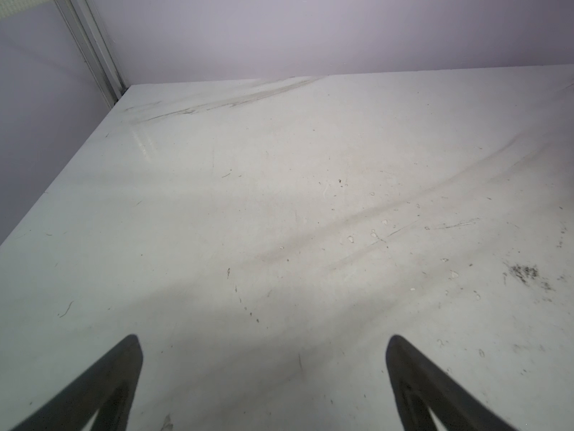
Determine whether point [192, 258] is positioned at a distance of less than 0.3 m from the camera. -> Yep
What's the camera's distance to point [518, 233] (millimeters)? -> 200 mm
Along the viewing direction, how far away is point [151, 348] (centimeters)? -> 14.4 cm
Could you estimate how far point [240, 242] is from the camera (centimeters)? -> 19.2 cm
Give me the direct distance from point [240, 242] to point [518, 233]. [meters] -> 0.212 m
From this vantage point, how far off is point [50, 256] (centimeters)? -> 18.1 cm
